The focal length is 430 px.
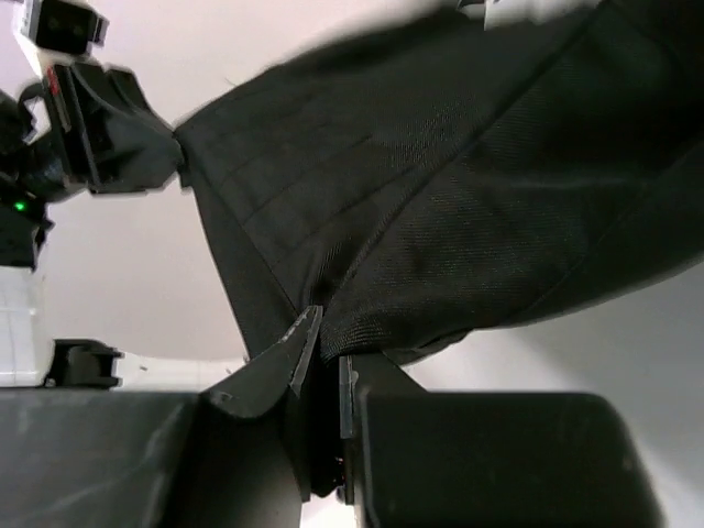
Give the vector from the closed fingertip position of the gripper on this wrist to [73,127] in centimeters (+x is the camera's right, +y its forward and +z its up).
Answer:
(-21.3, 18.4, 13.0)

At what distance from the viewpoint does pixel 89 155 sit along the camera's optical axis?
0.334 meters

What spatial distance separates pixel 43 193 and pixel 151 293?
0.544m

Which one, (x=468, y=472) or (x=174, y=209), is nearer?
(x=468, y=472)

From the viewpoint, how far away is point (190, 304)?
3.071ft

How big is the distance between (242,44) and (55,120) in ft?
1.742

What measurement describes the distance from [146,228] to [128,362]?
29.7 cm

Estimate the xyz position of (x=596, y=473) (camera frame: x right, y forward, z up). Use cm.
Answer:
(1.7, 3.0, -1.4)

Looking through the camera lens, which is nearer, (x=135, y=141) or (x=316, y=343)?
(x=316, y=343)

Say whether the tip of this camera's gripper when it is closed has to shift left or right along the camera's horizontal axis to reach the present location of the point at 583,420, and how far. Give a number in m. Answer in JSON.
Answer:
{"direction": "right", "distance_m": 0.024}

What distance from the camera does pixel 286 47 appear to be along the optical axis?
807mm

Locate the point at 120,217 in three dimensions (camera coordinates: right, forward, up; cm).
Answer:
(-43.9, 80.6, 10.2)

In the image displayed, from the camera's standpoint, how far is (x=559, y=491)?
0.094ft

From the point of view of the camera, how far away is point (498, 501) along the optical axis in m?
0.029

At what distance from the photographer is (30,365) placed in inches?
18.63

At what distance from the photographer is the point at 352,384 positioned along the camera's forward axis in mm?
82

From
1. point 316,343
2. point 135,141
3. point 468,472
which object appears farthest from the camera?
point 135,141

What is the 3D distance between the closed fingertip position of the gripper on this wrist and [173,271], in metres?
0.826

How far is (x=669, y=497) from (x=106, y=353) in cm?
66.3

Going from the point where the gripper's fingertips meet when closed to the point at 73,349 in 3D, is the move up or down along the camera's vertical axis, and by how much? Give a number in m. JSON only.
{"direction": "down", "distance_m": 0.086}

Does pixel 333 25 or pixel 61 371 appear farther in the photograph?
pixel 333 25

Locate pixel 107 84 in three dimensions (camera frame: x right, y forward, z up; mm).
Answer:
(-201, 348, 154)

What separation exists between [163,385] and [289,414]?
28.42 inches

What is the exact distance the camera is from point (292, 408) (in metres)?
0.071

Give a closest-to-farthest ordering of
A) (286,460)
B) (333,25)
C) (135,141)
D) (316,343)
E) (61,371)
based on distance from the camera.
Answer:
(286,460) → (316,343) → (135,141) → (61,371) → (333,25)

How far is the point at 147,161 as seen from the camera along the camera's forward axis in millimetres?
336

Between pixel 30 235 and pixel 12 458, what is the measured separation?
1.551 ft
